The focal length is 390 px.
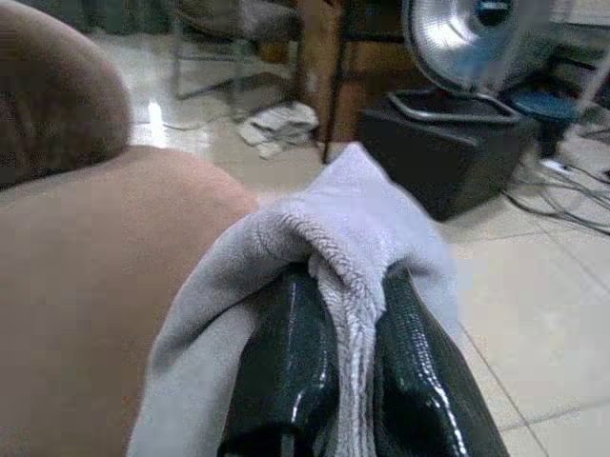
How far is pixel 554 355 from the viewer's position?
0.96 meters

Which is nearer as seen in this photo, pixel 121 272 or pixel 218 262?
pixel 218 262

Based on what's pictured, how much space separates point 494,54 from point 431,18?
21.3cm

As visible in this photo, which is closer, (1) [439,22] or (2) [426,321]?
(2) [426,321]

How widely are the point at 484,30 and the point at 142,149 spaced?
3.117 feet

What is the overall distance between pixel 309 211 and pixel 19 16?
75.1cm

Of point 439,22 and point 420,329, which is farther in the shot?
point 439,22

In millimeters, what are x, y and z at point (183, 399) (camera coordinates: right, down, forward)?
(-33, 44, 100)

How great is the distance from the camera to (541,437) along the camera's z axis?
811mm

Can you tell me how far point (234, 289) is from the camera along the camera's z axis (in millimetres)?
97

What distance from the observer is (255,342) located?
6.5cm

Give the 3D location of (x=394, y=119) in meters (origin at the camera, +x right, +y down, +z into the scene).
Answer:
(0.256, -0.332, 1.183)

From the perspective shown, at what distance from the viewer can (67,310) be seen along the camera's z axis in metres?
0.45

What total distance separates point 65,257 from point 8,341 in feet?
0.41

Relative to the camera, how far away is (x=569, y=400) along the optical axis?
0.88 meters

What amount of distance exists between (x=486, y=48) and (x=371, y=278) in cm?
126.0

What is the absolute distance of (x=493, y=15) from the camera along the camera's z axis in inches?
41.06

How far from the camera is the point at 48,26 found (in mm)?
625

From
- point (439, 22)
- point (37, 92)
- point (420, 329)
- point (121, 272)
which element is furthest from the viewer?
point (439, 22)

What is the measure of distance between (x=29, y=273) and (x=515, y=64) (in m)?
1.27

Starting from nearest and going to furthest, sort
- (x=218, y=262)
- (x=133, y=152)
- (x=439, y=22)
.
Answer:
(x=218, y=262) < (x=133, y=152) < (x=439, y=22)

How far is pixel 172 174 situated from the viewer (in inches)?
27.63

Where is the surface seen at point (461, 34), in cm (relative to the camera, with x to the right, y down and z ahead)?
(42.6, -54.5, 108.8)
